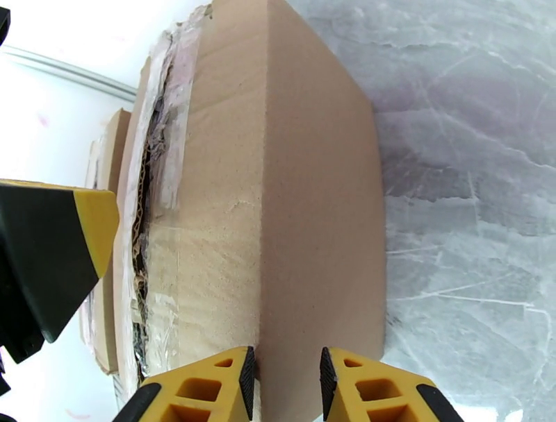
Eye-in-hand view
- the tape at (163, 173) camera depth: 5 inches
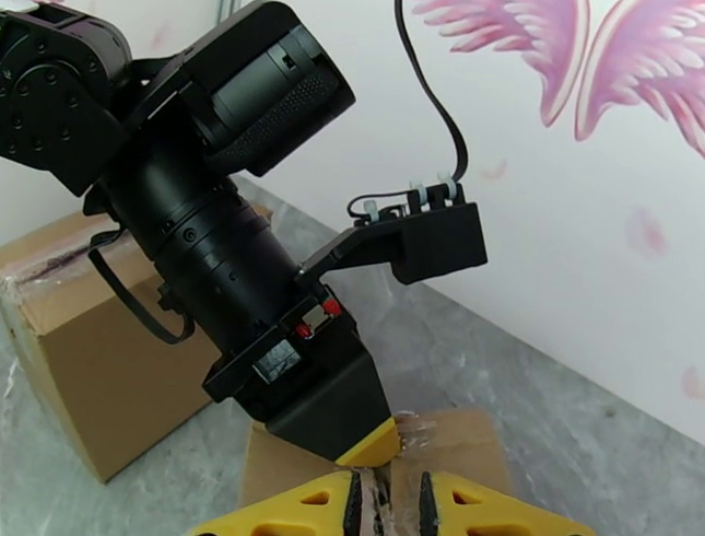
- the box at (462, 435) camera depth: 9 inches
